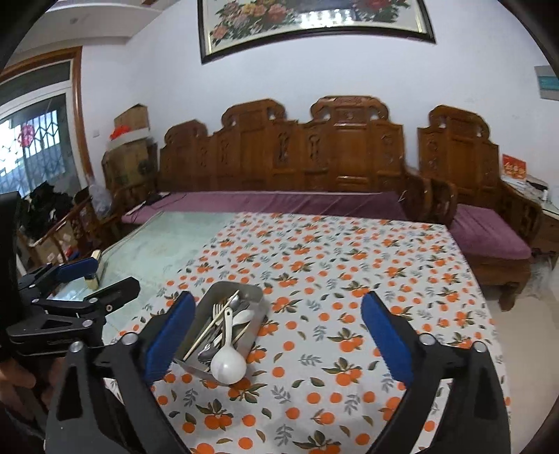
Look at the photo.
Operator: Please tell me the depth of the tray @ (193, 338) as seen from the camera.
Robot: It's about 37.0 centimeters away.
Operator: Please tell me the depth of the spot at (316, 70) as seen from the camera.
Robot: It's about 111.8 centimeters away.
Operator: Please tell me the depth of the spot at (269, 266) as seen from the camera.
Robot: It's about 57.3 centimeters away.
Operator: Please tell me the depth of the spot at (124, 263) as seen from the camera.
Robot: It's about 65.8 centimeters away.
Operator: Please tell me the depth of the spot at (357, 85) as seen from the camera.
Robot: It's about 108.2 centimeters away.
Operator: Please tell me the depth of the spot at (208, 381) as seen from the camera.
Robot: It's about 29.6 centimeters away.
